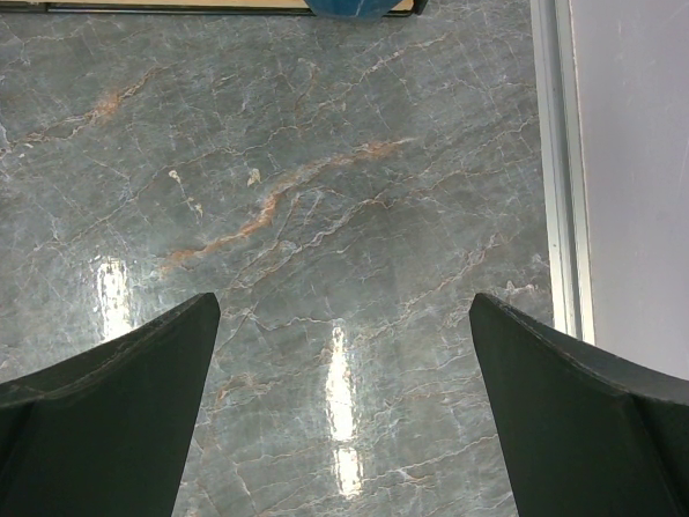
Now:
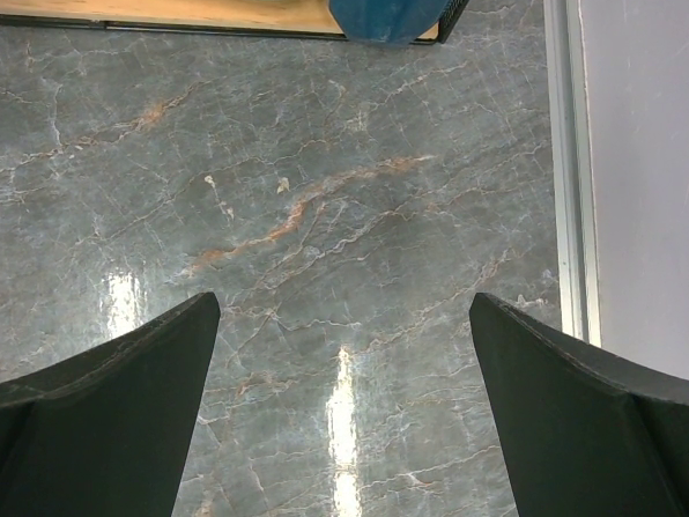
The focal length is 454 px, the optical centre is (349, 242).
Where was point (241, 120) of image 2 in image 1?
[204, 108]
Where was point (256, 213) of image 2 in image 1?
[226, 208]
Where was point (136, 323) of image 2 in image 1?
[106, 330]
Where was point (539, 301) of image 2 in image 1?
[529, 287]
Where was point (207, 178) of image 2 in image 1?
[171, 173]
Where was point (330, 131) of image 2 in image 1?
[301, 116]
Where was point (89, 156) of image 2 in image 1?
[41, 155]
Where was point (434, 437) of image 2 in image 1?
[424, 432]
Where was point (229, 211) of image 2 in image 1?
[197, 207]
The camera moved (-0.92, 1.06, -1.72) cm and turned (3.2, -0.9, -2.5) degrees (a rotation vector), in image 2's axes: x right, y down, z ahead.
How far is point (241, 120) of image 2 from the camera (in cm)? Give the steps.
Same point in image 1: (204, 108)
Lens distortion: small
With the camera's turn undone = (204, 108) rotated by (-3.2, 0.9, 2.5) degrees = (219, 130)
Parallax in x = 219 - 241 = -22 px
Pixels from centre = 219 - 349 = -130 px
Depth = (focal length * move right - pixels from centre * move ahead) / parallax = (454 * (-0.92) - (-130) * (-1.72)) / (-22) = (-417.68 - 223.6) / (-22) = -641.28 / (-22) = 29.1 cm
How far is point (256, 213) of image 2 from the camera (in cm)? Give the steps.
Same point in image 1: (226, 208)
Lens distortion: small
With the camera's turn undone = (226, 208) rotated by (-3.2, 0.9, 2.5) degrees = (235, 228)
Parallax in x = 235 - 256 = -21 px
Pixels from centre = 235 - 349 = -114 px
Depth = (focal length * move right - pixels from centre * move ahead) / parallax = (454 * (-0.92) - (-114) * (-1.72)) / (-21) = (-417.68 - 196.08) / (-21) = -613.76 / (-21) = 29.2 cm
